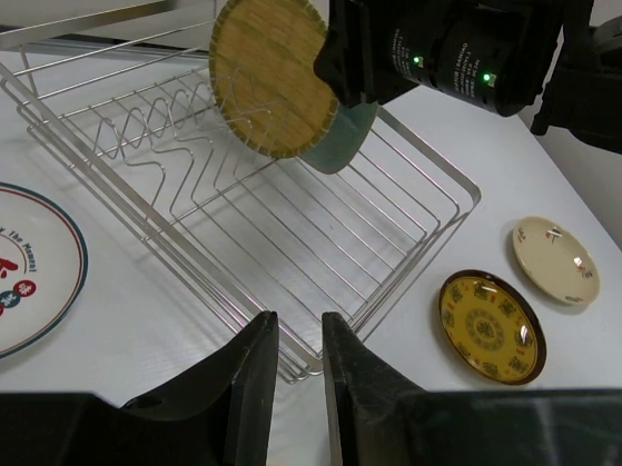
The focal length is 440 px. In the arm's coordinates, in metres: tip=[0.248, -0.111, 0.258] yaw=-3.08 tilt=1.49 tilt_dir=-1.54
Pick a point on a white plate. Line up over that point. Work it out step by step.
White plate: pixel (20, 249)
Spot straight below the gripper: (204, 461)
Error right in the picture: about -0.184 m
Error up in the picture: about 0.164 m
Picture right, in the arm's axes = (cos(yaw), sin(yaw)) = (cos(-3.08), sin(-3.08)) = (-0.998, -0.062)
Picture up, in the arm's axes = (-sin(yaw), cos(yaw)) = (0.062, -0.998)
Move = error right * picture right + error up * picture up = -0.184 * (-0.998, -0.062) + 0.164 * (0.062, -0.998) = (0.194, -0.152) m
Target = tip + move = (0.248, -0.111) + (0.194, -0.152) = (0.442, -0.263) m
Length of the move = sqrt(0.194^2 + (-0.152)^2) = 0.246 m
Lined up to begin with (within 0.02 m)? 0.246 >= 0.02, so no
